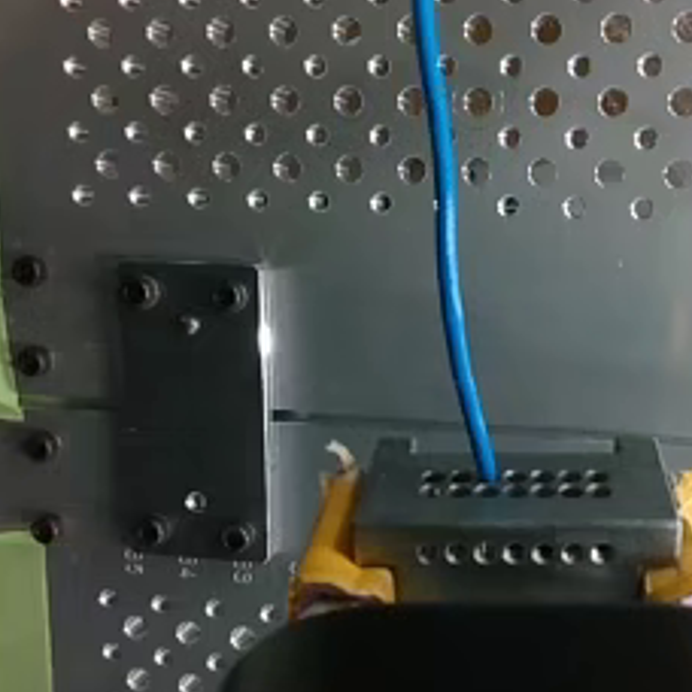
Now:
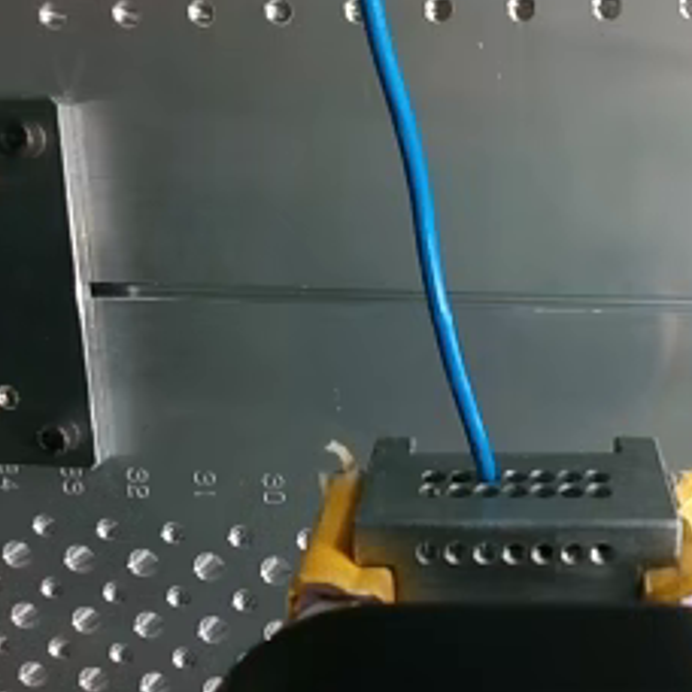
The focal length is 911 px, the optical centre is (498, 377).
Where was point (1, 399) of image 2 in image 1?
[190, 503]
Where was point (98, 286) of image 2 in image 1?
[279, 413]
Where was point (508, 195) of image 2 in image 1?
[623, 352]
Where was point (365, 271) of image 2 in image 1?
[501, 408]
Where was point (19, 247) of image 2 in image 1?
[218, 381]
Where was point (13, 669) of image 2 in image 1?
out of view
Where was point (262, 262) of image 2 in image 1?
[416, 398]
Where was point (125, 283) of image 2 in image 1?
[302, 412]
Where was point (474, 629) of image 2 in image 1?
on the gripper
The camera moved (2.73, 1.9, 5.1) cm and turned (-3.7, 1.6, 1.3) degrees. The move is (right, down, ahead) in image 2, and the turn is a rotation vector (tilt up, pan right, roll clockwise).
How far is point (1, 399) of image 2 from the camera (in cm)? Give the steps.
In image 1: (190, 503)
Lens distortion: small
Without the rotation = (190, 503) rotated by (3.7, -1.6, -1.3) degrees = (166, 452)
Parallax in x = 166 − 1 = 165 px
Pixels from centre = 166 − 498 = -332 px
Depth = (focal length × move right − pixels from centre × move ahead) ÷ parallax = (911 × 2.73 − (-332) × 5.1) ÷ 165 = (2487.03 − (-1693.2)) ÷ 165 = 4180.23 ÷ 165 = 25.3 cm
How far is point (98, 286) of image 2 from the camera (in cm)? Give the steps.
In image 1: (279, 413)
Lens distortion: small
Without the rotation = (279, 413) rotated by (3.7, -1.6, -1.3) degrees = (252, 359)
Parallax in x = 252 − 98 = 154 px
Pixels from centre = 252 − 498 = -246 px
Depth = (focal length × move right − pixels from centre × move ahead) ÷ parallax = (911 × 2.73 − (-246) × 5.1) ÷ 154 = (2487.03 − (-1254.6)) ÷ 154 = 3741.63 ÷ 154 = 24.3 cm
